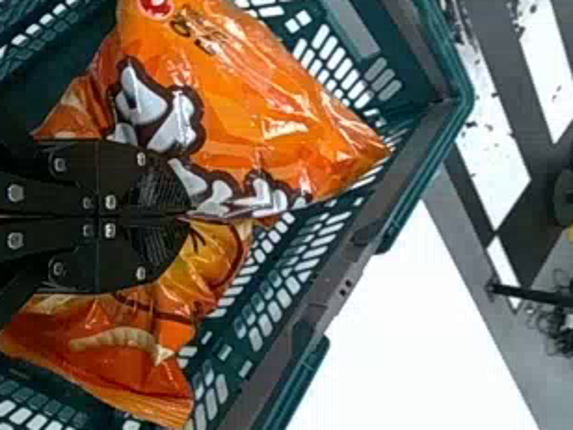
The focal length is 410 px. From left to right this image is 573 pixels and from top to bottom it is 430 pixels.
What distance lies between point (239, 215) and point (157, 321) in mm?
71

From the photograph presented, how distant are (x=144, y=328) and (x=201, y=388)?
6.8 cm

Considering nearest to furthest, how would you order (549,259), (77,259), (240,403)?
(77,259) → (240,403) → (549,259)

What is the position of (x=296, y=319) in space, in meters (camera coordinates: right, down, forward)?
(0.006, 0.057, 0.222)

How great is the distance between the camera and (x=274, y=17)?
310 millimetres

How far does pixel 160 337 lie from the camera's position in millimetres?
221

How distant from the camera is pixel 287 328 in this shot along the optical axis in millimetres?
222

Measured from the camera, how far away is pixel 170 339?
222mm

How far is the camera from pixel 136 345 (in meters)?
0.220

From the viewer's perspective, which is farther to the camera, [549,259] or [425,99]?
[549,259]

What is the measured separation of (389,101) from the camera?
1.041 feet

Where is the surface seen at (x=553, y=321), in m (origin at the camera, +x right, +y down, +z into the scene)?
(1.475, 0.588, 2.111)

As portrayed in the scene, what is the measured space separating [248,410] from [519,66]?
7.183 ft

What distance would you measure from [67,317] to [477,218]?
1835 millimetres

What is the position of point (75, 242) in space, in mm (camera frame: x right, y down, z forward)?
(-81, 11, 161)

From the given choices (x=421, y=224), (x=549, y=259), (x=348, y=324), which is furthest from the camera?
(x=549, y=259)

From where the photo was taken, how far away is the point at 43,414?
247mm

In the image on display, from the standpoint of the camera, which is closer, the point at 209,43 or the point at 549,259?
the point at 209,43

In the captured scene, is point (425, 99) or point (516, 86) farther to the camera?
point (516, 86)

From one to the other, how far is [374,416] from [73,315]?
33.6 centimetres

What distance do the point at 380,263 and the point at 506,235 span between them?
1772mm

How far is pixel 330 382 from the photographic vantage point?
15.54 inches

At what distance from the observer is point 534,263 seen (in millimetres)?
2039
